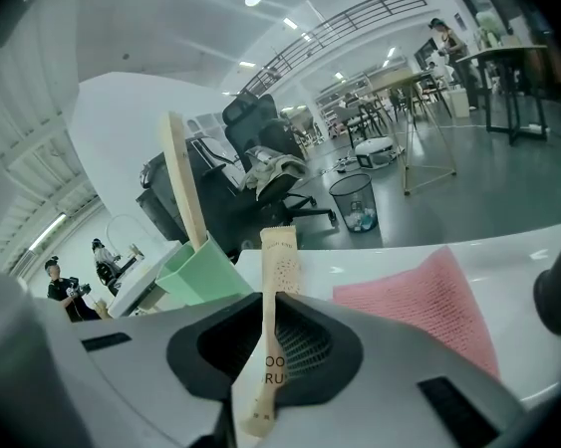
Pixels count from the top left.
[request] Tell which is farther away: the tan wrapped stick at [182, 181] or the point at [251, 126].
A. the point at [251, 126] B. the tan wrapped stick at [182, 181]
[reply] A.
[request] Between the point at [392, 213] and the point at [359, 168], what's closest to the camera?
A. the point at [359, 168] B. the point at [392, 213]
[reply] B.
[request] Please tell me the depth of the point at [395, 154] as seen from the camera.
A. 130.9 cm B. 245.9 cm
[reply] A.
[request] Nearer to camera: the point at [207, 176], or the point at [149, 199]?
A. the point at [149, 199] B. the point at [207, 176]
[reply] B.
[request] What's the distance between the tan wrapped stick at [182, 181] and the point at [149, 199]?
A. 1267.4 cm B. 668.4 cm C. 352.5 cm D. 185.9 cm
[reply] D.
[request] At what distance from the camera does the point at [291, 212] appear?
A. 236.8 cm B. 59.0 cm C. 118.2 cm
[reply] C.
